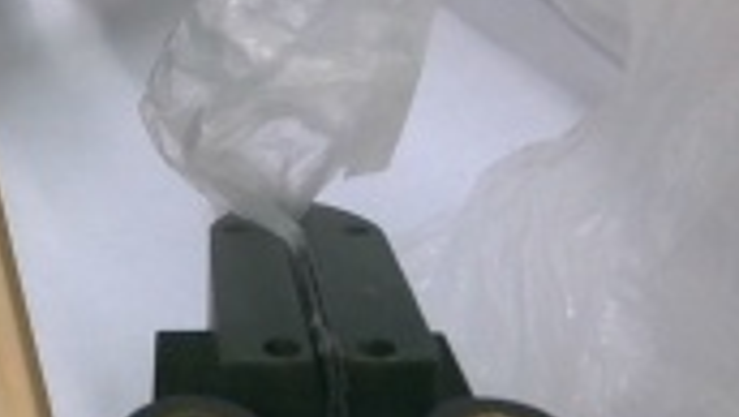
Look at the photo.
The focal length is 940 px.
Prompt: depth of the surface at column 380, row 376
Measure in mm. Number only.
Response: 82

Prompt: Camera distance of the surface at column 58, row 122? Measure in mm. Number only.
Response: 209

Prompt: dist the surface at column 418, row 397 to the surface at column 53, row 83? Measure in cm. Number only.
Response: 16.4

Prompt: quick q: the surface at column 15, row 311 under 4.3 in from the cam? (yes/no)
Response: no

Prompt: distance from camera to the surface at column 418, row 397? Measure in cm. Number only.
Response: 8.3

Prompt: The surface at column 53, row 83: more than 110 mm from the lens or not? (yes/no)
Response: yes

